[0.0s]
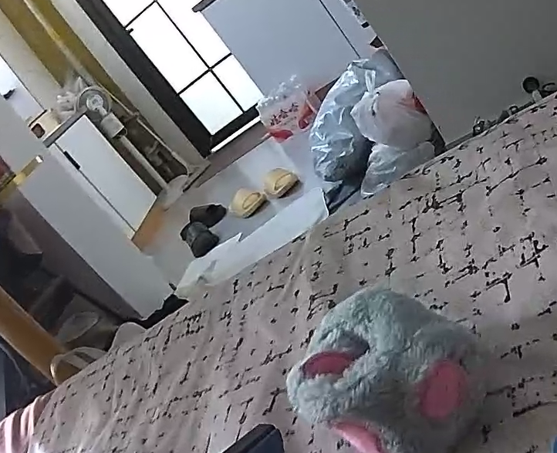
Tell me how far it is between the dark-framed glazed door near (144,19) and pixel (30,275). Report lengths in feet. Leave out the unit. 6.6
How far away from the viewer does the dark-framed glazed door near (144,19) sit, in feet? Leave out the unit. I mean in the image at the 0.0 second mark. 10.3
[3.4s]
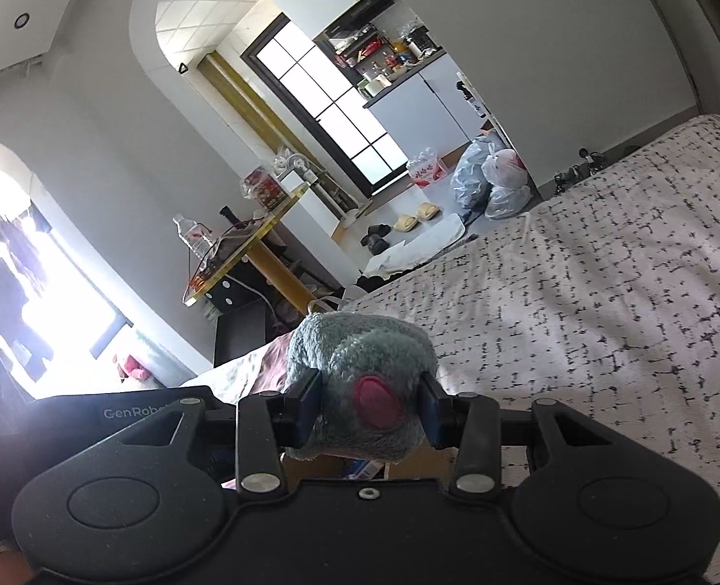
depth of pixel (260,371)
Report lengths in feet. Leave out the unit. 2.9
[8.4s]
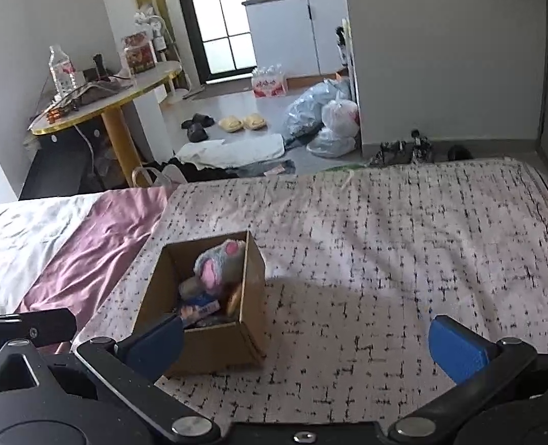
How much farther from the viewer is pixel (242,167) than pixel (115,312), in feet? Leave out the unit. 4.3
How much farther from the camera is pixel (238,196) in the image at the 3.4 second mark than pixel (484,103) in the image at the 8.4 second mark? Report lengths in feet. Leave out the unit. 0.8
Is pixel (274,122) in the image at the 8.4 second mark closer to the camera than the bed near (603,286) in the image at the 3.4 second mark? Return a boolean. false
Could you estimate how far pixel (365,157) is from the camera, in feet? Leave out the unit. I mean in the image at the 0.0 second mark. 5.3
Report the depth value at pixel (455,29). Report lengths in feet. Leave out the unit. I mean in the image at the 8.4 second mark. 4.5
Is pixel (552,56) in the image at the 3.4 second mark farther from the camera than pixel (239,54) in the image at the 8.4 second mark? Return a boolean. false
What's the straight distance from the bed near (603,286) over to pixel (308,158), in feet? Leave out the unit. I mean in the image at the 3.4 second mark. 10.9
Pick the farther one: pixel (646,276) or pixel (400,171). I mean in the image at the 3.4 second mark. pixel (400,171)
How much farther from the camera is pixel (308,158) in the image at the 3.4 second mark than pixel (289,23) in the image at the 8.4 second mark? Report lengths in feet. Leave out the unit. 2.5
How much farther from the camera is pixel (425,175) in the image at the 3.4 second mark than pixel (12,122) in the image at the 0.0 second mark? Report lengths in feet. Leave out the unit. 2.4
